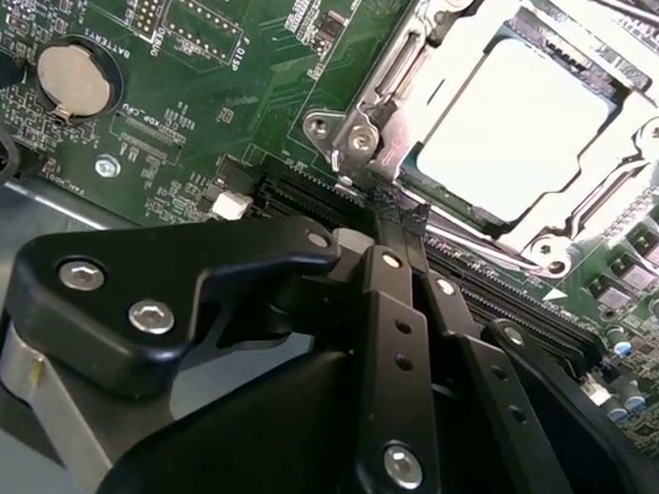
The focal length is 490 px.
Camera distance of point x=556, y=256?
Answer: I'd estimate 0.160 metres.
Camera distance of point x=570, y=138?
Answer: I'd estimate 0.136 metres.
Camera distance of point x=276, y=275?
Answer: I'd estimate 0.103 metres.
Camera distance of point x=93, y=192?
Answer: I'd estimate 0.166 metres.
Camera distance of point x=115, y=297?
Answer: I'd estimate 0.074 metres.
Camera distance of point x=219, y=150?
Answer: I'd estimate 0.155 metres.
